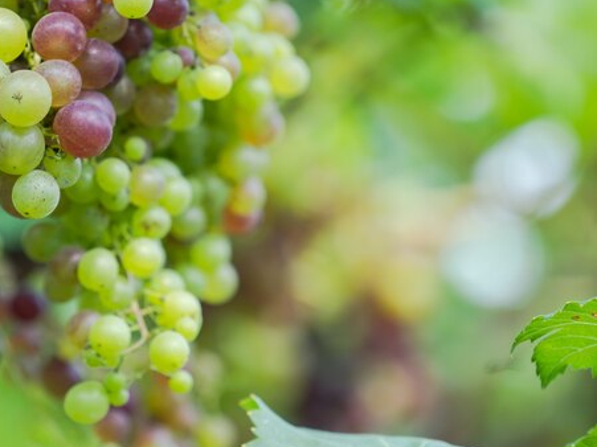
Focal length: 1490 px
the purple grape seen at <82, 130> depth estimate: 0.42 m
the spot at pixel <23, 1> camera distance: 0.45 m
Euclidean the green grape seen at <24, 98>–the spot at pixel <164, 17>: 0.06 m
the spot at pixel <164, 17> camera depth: 0.46 m
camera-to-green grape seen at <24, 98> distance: 0.41 m
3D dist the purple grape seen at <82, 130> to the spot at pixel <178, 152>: 0.10 m
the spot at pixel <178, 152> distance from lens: 0.52 m
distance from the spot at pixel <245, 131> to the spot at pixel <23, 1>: 0.11 m
